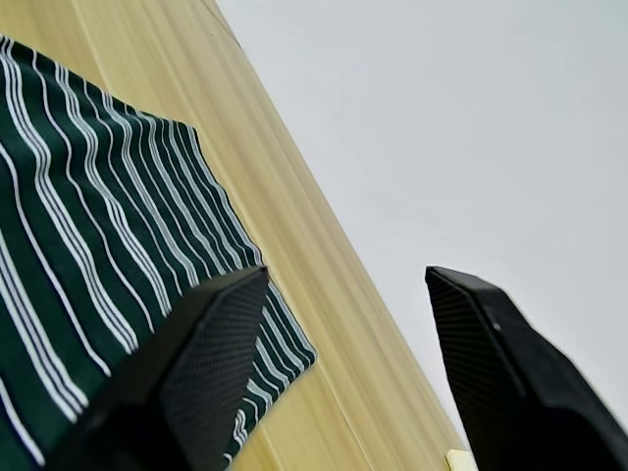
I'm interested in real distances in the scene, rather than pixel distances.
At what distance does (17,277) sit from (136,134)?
0.517ft

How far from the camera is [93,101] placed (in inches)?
8.65

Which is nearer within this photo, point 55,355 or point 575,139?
point 55,355

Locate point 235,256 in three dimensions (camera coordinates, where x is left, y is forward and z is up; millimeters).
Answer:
(87, 303, -3)

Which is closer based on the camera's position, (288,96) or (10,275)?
(10,275)

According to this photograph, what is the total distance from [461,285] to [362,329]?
428 mm

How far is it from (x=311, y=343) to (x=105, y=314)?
0.746 ft

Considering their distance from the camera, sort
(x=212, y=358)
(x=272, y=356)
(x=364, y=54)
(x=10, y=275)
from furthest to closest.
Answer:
(x=364, y=54)
(x=272, y=356)
(x=10, y=275)
(x=212, y=358)

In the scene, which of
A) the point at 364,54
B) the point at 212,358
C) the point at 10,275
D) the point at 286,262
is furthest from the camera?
the point at 364,54

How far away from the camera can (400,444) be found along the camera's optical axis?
406 millimetres

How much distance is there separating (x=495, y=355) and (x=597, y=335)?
63.8cm

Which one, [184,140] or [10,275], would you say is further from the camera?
[184,140]

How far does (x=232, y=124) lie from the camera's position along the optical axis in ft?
1.469

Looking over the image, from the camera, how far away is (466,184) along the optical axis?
55.8cm

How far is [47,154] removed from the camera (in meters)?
0.161

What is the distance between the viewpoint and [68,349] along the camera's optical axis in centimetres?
14.3

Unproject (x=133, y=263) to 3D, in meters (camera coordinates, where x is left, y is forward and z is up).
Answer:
(0.119, 0.190, -0.006)

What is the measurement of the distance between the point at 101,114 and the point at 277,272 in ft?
0.724

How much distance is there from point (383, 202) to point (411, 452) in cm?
42.7

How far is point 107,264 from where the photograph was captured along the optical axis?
17.4cm

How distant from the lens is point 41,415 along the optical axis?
0.125 meters

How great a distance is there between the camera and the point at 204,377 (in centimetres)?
6.3

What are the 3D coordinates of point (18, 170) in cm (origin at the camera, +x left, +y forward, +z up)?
(14.9, 14.4, 4.1)
